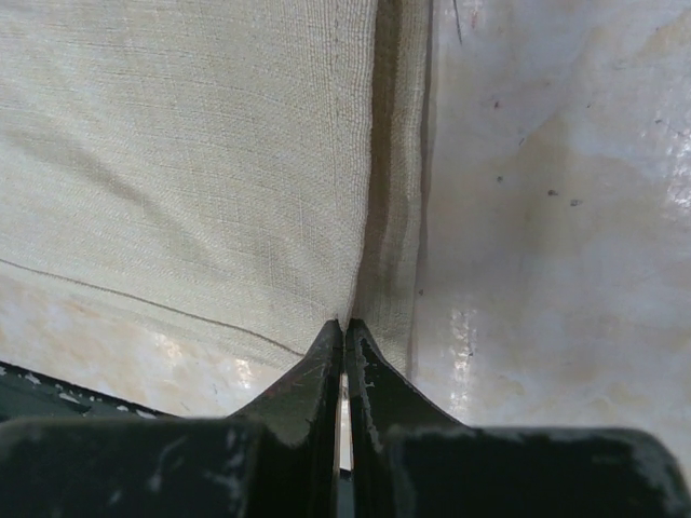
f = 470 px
1. Work out how much farther the spot at pixel <38, 209> lies from the camera than the spot at pixel <167, 217> does. (Unit: cm)
3.0 centimetres
2. Could you estimate how far the spot at pixel <620, 244> is from the camera, in cm?
10.9 centimetres
3. What is the distance between the camera and the spot at pixel <357, 363>, in cm?
10.3 centimetres
